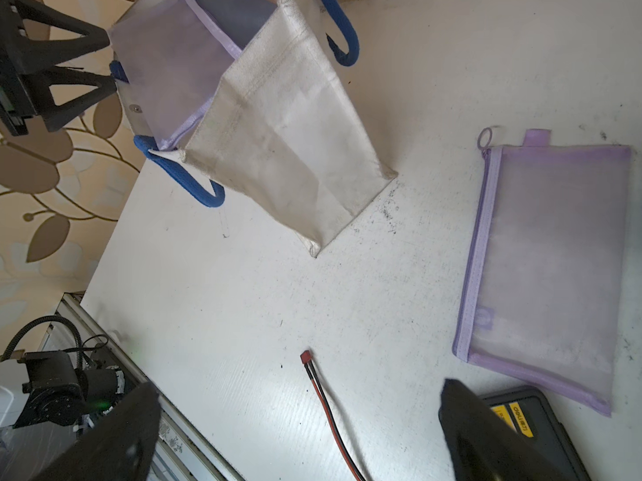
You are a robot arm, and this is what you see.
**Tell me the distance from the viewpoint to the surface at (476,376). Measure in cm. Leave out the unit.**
31.3

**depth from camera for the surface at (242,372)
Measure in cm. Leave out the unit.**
41.5

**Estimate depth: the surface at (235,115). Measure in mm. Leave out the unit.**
239

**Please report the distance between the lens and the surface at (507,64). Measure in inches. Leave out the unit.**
14.9

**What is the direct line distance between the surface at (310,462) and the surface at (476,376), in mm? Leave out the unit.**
205

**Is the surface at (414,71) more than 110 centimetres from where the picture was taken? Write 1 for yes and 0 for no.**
0

